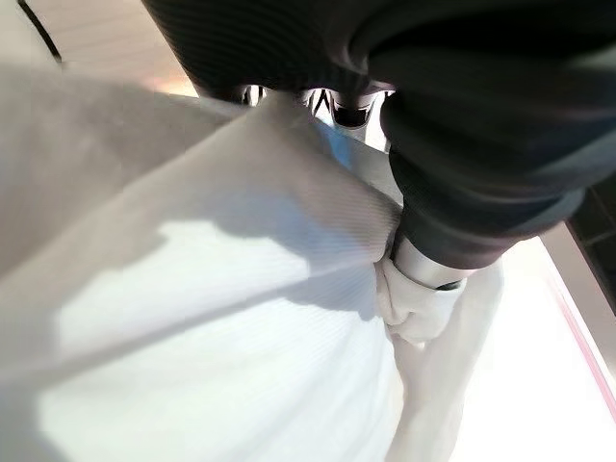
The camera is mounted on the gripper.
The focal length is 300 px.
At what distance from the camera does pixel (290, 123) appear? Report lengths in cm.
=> 8.6
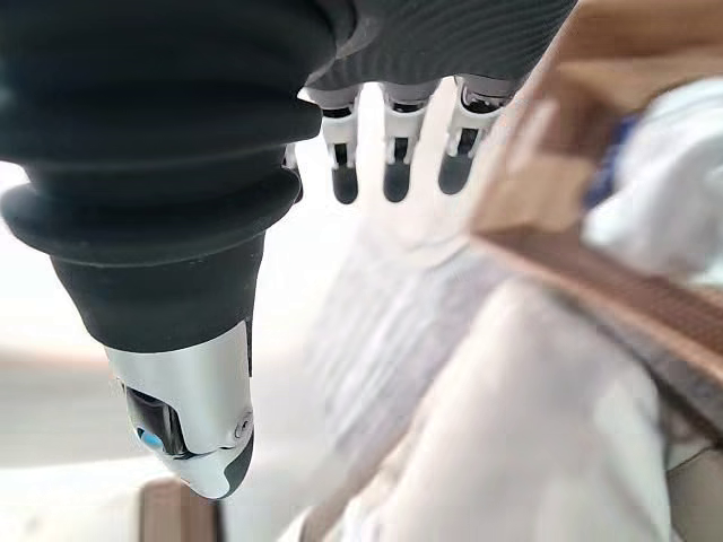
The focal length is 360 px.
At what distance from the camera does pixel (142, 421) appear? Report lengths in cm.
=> 7.7
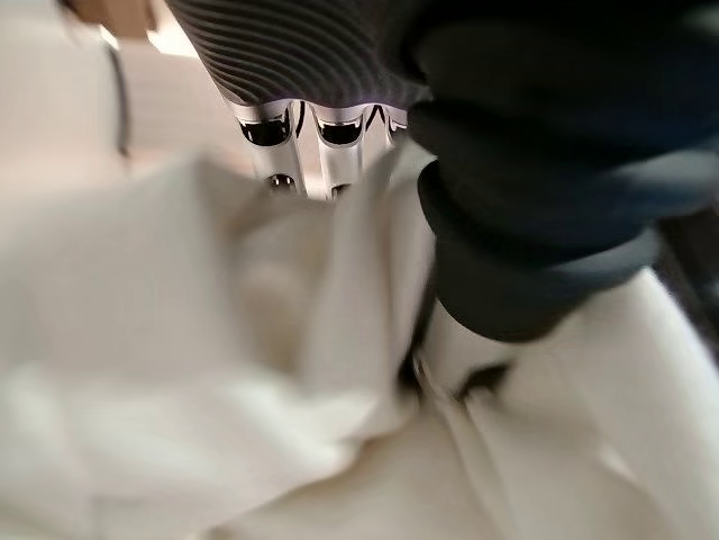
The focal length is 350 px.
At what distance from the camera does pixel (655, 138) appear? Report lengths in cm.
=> 9.8
